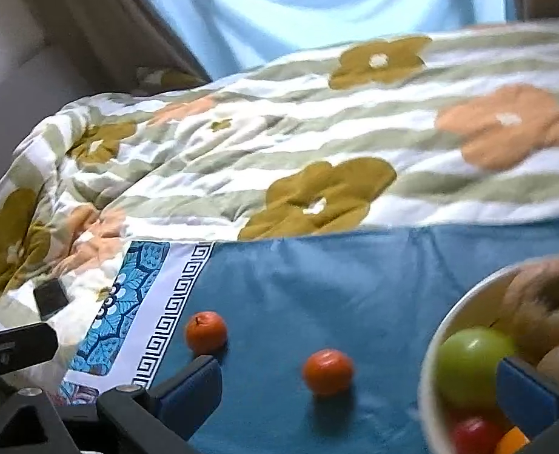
Measured in 3D, the distance from the surface at (49, 114) to the surface at (117, 127) is 40 cm.
The distance separating the surface at (136, 394) and the surface at (228, 318) is roughly 34 cm.
Looking through the camera, the surface at (542, 188) is about 65 cm away.
Checking the surface at (136, 394) against the surface at (117, 42), the farther from the camera turns out to be the surface at (117, 42).
